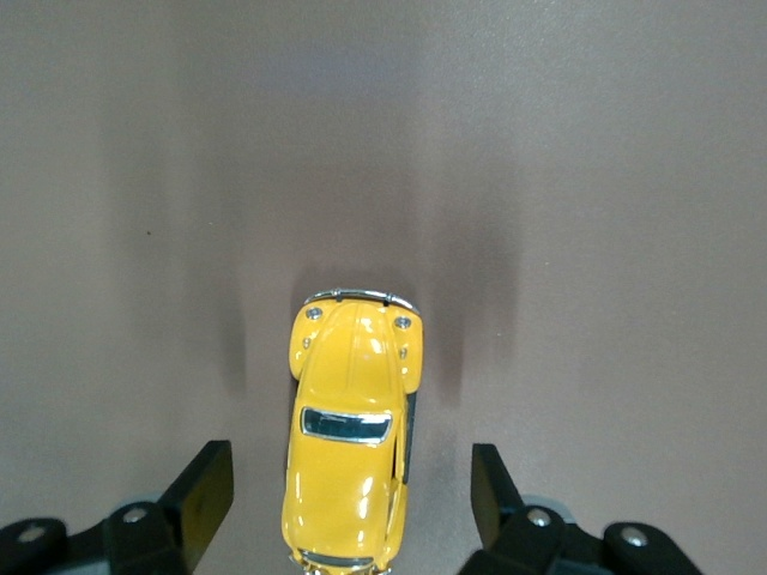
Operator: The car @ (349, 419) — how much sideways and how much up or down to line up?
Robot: Left 0.0 inches; up 0.8 inches
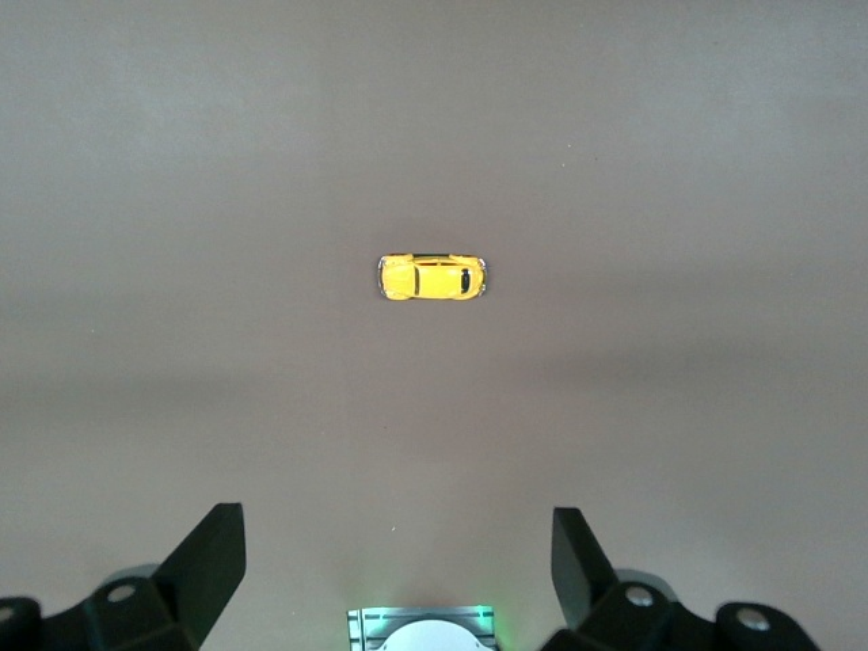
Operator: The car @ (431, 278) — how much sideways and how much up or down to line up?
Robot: Right 0.4 inches; up 2.6 inches
